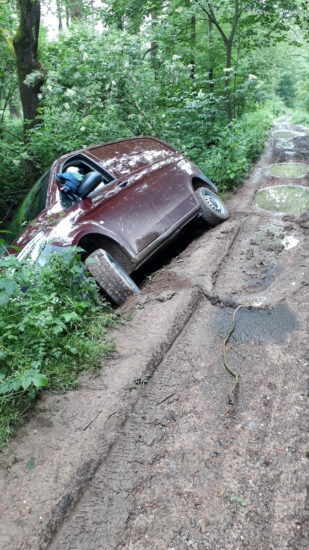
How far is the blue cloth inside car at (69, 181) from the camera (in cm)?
443.4
